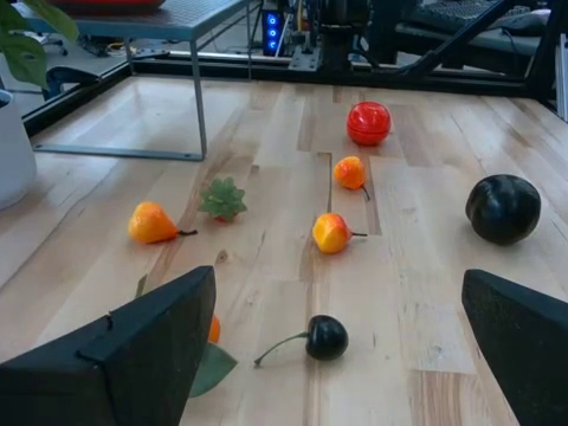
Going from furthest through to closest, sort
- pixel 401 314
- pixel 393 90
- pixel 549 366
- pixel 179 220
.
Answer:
1. pixel 393 90
2. pixel 179 220
3. pixel 401 314
4. pixel 549 366

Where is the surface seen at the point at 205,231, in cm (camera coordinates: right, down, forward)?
(-6.5, 1.5, 32.5)

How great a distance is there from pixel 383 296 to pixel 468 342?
2.34 inches

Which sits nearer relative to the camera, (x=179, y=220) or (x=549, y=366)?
(x=549, y=366)

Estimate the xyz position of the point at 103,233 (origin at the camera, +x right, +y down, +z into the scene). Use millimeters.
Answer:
(-147, 17, 322)

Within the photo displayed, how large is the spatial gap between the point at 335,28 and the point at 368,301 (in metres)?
0.551

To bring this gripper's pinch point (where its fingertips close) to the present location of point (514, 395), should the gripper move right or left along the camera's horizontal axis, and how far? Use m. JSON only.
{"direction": "right", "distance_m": 0.036}

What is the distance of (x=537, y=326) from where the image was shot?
0.074 meters

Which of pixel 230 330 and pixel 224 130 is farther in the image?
pixel 224 130

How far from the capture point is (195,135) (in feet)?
1.588

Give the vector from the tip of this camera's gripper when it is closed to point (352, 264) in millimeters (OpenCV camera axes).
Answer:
(35, 19, 180)

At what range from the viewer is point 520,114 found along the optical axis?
1.826 feet

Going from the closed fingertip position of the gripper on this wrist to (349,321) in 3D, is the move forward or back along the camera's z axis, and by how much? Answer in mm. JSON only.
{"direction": "forward", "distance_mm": 136}

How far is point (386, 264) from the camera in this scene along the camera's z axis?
28.8 centimetres

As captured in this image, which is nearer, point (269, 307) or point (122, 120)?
point (269, 307)

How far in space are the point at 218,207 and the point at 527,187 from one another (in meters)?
0.258

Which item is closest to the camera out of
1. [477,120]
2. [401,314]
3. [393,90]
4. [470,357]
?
[470,357]

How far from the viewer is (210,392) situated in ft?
0.673

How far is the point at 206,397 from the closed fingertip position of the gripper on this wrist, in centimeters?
13.4

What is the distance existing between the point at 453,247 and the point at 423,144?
0.204 m

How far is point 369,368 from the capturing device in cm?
21.6

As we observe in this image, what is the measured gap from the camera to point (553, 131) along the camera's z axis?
20.03 inches

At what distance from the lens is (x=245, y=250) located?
302 mm

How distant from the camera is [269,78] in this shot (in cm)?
67.4

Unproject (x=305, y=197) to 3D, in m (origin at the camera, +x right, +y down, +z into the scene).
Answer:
(0.021, -0.015, 0.368)

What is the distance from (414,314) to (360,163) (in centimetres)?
18.2
